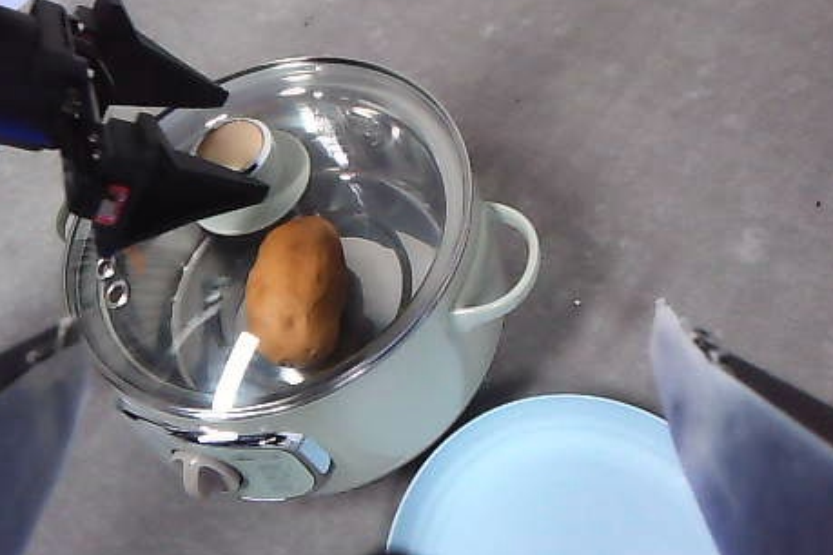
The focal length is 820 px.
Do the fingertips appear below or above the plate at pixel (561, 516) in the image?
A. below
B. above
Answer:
B. above
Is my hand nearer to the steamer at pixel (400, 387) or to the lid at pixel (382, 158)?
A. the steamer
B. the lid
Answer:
A. the steamer
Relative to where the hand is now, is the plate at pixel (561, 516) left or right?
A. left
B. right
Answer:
B. right
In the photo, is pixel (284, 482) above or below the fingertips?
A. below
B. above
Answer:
A. below
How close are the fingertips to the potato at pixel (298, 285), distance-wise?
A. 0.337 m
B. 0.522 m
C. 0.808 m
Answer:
A. 0.337 m
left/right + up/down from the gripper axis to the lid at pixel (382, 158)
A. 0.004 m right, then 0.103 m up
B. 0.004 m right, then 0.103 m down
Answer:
B. 0.004 m right, then 0.103 m down
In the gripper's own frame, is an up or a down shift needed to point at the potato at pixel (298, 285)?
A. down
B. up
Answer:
A. down
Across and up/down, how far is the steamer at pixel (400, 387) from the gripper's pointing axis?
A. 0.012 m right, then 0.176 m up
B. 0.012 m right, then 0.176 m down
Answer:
B. 0.012 m right, then 0.176 m down
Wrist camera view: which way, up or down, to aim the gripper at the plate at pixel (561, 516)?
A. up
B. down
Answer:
B. down
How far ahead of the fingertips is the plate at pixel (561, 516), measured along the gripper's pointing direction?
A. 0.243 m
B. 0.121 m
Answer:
A. 0.243 m
